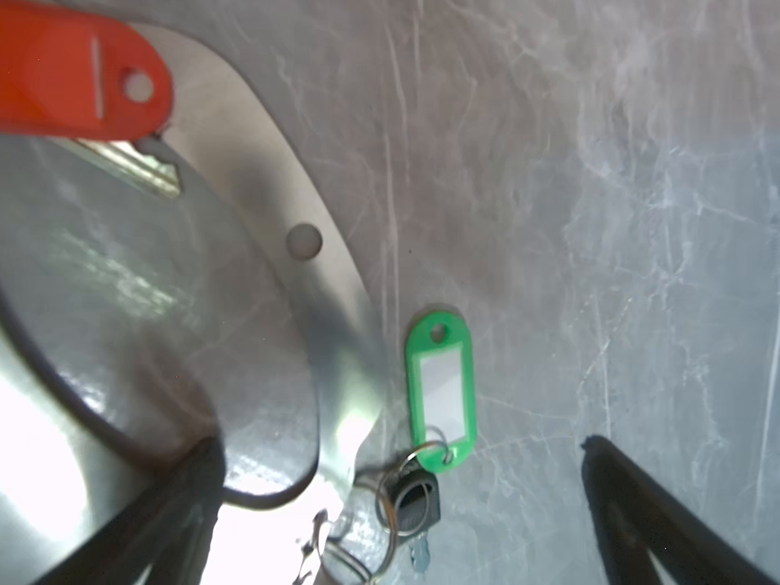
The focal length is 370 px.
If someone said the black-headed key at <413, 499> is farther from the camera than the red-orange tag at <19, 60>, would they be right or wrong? Right
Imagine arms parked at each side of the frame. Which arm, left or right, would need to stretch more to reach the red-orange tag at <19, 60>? Right
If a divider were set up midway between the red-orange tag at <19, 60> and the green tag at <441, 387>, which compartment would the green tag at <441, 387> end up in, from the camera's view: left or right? Right
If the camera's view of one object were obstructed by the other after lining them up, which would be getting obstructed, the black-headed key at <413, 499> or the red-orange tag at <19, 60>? The black-headed key
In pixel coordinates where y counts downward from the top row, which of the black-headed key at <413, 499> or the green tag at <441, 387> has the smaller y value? The green tag
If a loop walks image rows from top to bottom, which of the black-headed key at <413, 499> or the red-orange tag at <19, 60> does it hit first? The red-orange tag
